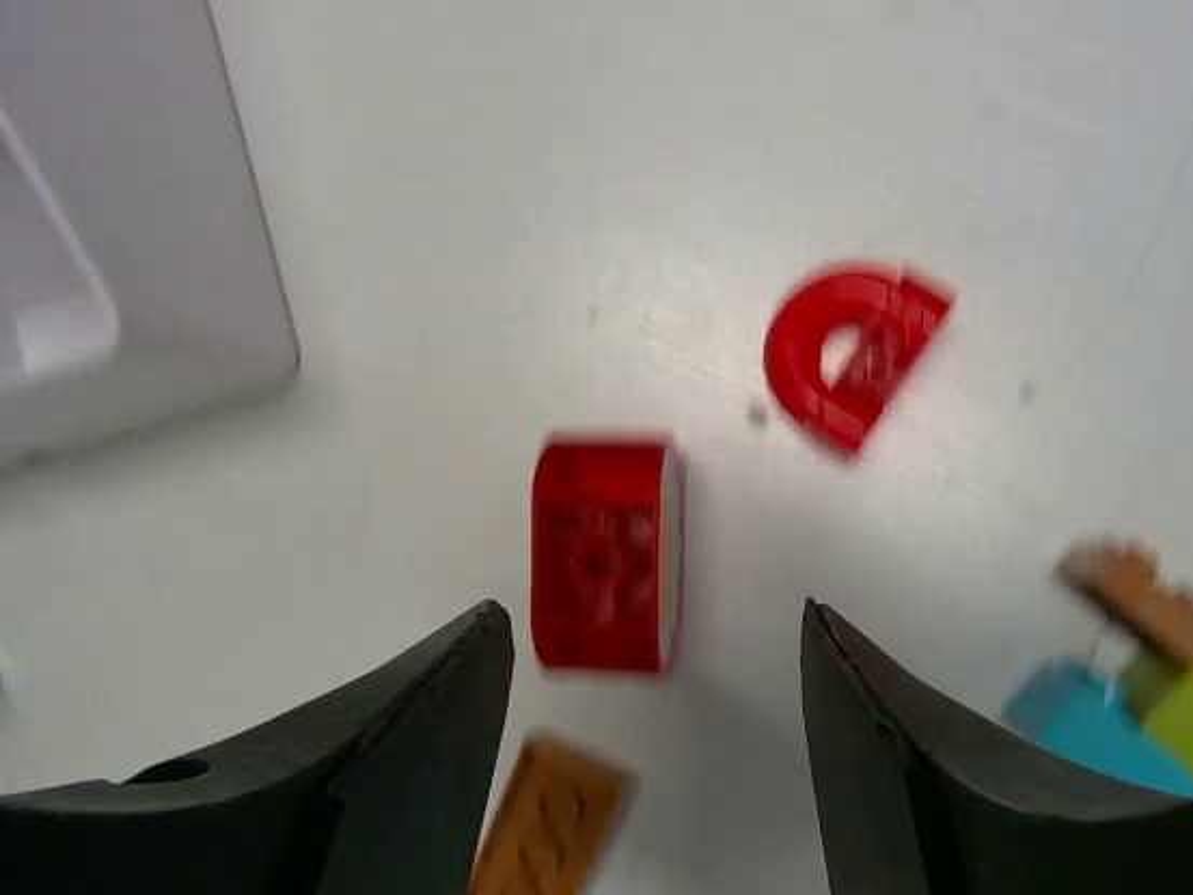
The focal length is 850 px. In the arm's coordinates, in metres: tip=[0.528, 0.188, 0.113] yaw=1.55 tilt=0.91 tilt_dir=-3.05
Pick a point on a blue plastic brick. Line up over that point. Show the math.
Blue plastic brick: at (1066, 706)
Spot straight below the gripper: (713, 593)
Offset right in the picture: about 0.089 m
Offset up in the picture: about -0.024 m
Picture right, in the arm's axes = (cos(yaw), sin(yaw)) = (cos(1.55), sin(1.55)) = (0.021, 1.000)
Picture up, in the arm's axes = (-sin(yaw), cos(yaw)) = (-1.000, 0.021)
Move = offset right * picture right + offset up * picture up = 0.089 * (0.021, 1.000) + (-0.024) * (-1.000, 0.021) = (0.026, 0.088) m
Goal = tip + move = (0.528, 0.188) + (0.026, 0.088) = (0.554, 0.276) m
Length of the move = sqrt(0.026^2 + 0.088^2) = 0.092 m
Lined up to begin with (within 0.02 m)? 0.092 >= 0.02, so no
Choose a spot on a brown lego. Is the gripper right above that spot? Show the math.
Brown lego: at (564, 799)
Spot straight below the gripper: (713, 593)
Offset right in the picture: about -0.042 m
Offset up in the picture: about -0.060 m
Picture right, in the arm's axes = (cos(yaw), sin(yaw)) = (cos(1.55), sin(1.55)) = (0.021, 1.000)
Picture up, in the arm's axes = (-sin(yaw), cos(yaw)) = (-1.000, 0.021)
Move = offset right * picture right + offset up * picture up = -0.042 * (0.021, 1.000) + (-0.060) * (-1.000, 0.021) = (0.059, -0.043) m
Goal = tip + move = (0.528, 0.188) + (0.059, -0.043) = (0.587, 0.145) m
Length of the move = sqrt(0.059^2 + (-0.043)^2) = 0.073 m
Lined up (within 0.02 m)? 0.073 >= 0.02, so no
